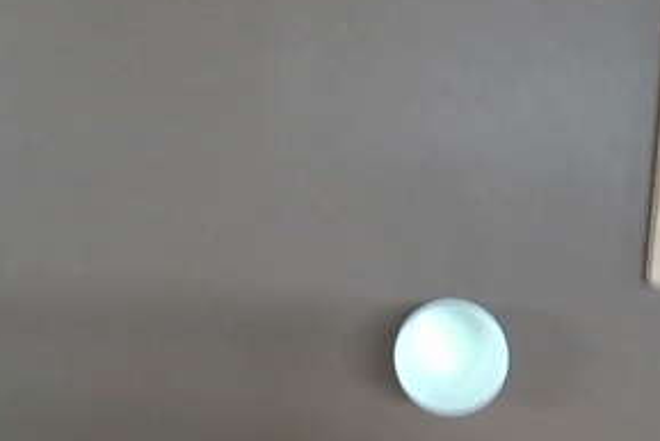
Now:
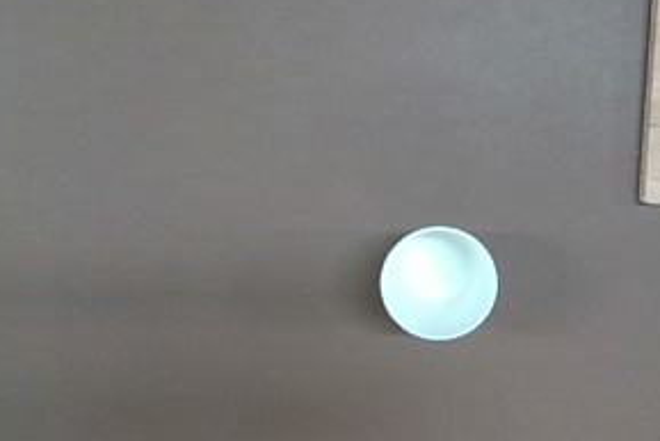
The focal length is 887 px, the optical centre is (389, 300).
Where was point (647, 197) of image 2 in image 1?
[654, 279]
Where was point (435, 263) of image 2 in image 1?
[447, 338]
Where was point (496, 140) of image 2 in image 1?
[510, 218]
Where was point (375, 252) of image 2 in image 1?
[389, 322]
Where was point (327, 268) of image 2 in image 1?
[340, 335]
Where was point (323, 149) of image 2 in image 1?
[341, 220]
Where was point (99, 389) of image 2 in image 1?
out of view
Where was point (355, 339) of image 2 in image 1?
[364, 405]
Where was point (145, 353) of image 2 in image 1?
[157, 410]
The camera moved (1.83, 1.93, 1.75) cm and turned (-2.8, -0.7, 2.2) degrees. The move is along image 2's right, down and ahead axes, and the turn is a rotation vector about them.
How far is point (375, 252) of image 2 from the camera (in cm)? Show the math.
Same point in image 1: (389, 322)
Lens distortion: small
Without the rotation = (389, 322) rotated by (2.8, 0.7, -2.2) degrees = (400, 278)
Shift in y = 278 - 252 = 26 px
Pixels from centre = 278 - 300 = -22 px
Depth = (focal length · move down - pixels from centre · move ahead) / shift = (887 · 1.93 - (-22) · 1.75) / 26 = (1711.91 - (-38.5)) / 26 = 1750.41 / 26 = 67.3 cm
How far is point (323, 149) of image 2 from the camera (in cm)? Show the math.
Same point in image 1: (341, 220)
Lens distortion: small
Without the rotation = (341, 220) rotated by (2.8, 0.7, -2.2) degrees = (348, 178)
Shift in y = 178 - 149 = 29 px
Pixels from centre = 178 - 300 = -122 px
Depth = (focal length · move down - pixels from centre · move ahead) / shift = (887 · 1.93 - (-122) · 1.75) / 29 = (1711.91 - (-213.5)) / 29 = 1925.41 / 29 = 66.4 cm
